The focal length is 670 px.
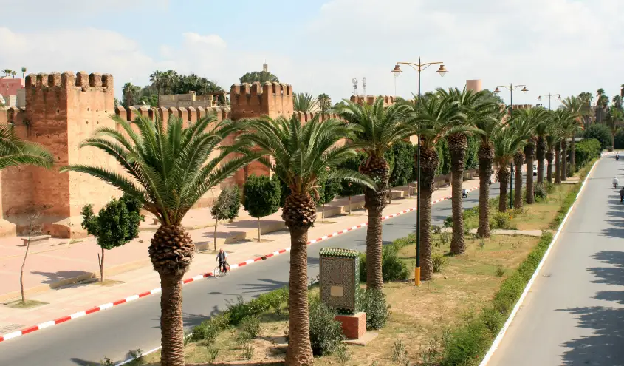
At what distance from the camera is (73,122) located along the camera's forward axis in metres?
26.5

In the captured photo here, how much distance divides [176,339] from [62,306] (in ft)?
24.0

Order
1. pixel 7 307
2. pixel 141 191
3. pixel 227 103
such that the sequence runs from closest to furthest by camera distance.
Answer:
pixel 141 191, pixel 7 307, pixel 227 103

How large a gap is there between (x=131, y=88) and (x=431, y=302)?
5033 centimetres

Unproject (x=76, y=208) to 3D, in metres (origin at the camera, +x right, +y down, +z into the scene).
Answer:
(-9.39, 1.00, 26.55)

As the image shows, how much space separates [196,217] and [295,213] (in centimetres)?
1985

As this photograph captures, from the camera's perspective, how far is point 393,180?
4016cm

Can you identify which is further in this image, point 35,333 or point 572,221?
point 572,221

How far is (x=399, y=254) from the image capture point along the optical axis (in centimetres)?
2530

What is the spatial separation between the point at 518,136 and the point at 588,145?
49259mm

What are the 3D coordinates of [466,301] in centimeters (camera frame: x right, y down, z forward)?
(418, 320, 1803)

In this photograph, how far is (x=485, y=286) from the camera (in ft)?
64.7

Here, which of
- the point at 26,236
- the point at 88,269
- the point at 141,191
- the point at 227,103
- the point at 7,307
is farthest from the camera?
the point at 227,103

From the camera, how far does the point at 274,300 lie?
17.2 meters

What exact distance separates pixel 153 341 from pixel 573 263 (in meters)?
15.4

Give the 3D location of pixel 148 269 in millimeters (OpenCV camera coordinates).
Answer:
(-5367, 2841, 21891)

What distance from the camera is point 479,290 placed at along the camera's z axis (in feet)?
62.8

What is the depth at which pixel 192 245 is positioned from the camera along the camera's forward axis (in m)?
11.8

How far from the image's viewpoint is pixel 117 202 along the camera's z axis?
2003 cm

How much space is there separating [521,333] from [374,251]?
4452 mm

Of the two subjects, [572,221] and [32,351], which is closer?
[32,351]

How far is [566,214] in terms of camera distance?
118 feet

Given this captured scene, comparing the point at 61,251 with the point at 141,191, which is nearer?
the point at 141,191
